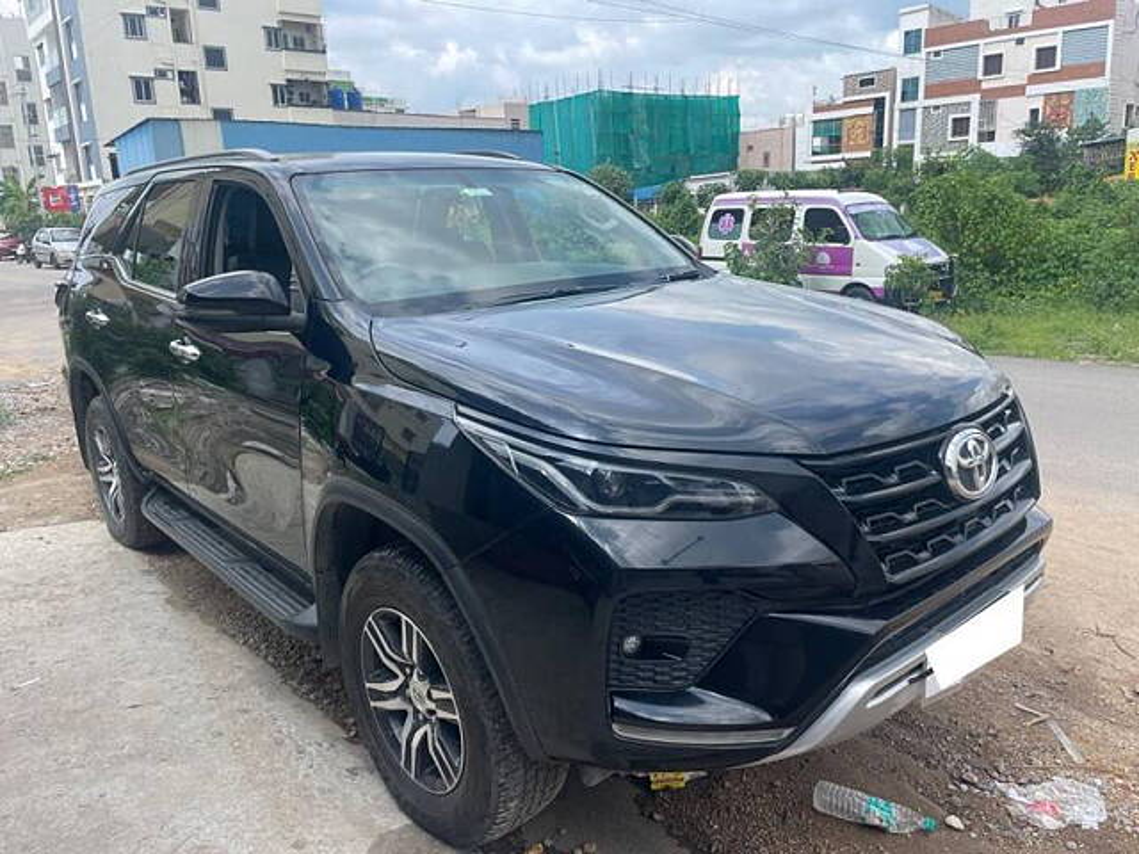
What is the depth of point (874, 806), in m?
2.69
